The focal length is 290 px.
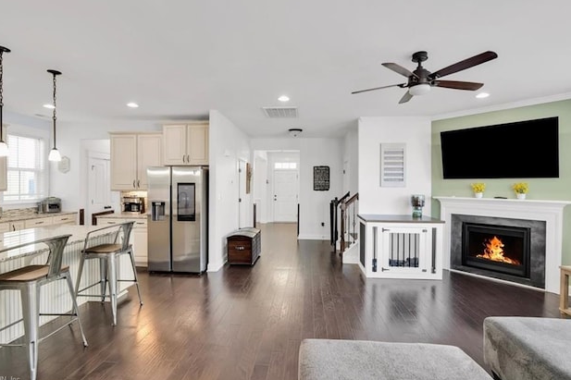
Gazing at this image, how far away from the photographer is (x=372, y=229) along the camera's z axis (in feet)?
14.9

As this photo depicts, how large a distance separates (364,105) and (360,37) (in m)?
2.13

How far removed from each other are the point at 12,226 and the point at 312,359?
16.7 feet

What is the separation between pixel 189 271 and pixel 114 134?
9.39ft

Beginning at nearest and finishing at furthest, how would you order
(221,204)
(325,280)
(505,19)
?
1. (505,19)
2. (325,280)
3. (221,204)

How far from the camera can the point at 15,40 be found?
245cm

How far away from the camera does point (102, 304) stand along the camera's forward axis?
342cm

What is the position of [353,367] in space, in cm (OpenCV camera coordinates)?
(35, 91, 152)

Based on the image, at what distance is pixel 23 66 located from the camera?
2981 mm

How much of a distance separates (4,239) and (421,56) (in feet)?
13.0

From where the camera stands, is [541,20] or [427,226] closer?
[541,20]

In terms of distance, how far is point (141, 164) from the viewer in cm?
532

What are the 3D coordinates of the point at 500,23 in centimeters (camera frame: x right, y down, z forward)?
(161, -125, 219)

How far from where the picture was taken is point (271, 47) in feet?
8.44

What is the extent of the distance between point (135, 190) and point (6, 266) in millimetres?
2941

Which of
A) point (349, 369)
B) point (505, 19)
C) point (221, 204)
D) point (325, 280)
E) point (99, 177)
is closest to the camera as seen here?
point (349, 369)

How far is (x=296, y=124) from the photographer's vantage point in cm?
580

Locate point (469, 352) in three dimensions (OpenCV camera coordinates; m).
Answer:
(1.53, 1.35, 2.46)

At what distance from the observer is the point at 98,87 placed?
3.64 meters

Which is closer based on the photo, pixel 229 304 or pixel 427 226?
pixel 229 304

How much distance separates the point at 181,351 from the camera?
2449 millimetres

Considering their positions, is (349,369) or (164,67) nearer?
(349,369)

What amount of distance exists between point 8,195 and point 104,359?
4.35 meters
